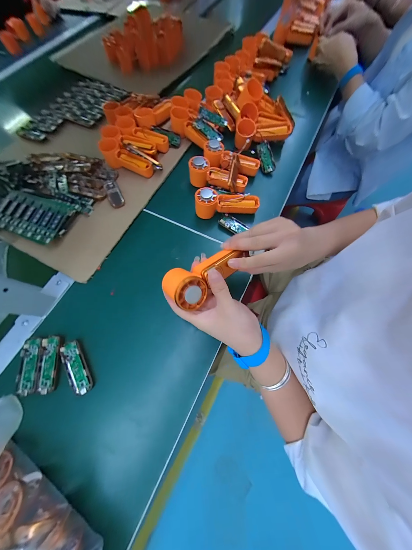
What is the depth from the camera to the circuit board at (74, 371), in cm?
27.5
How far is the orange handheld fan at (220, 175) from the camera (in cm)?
38.6
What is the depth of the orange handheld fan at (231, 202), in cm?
35.9
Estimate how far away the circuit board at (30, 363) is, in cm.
28.0
